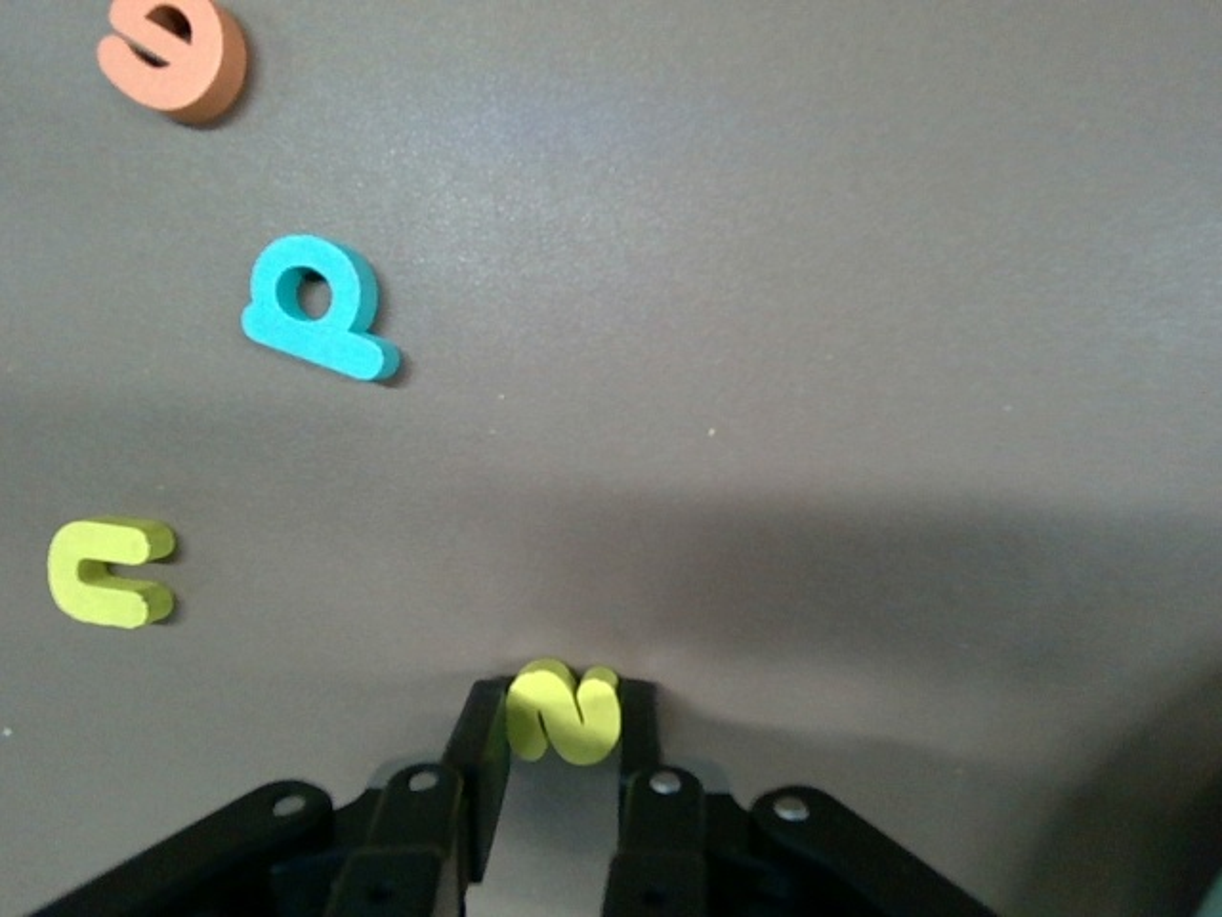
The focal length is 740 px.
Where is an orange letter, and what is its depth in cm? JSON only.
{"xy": [174, 50], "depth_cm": 14.6}
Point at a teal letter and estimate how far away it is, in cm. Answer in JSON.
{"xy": [316, 308], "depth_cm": 15.7}
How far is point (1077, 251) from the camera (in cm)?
13.9
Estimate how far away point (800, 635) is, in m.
0.153
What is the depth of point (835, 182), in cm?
14.3
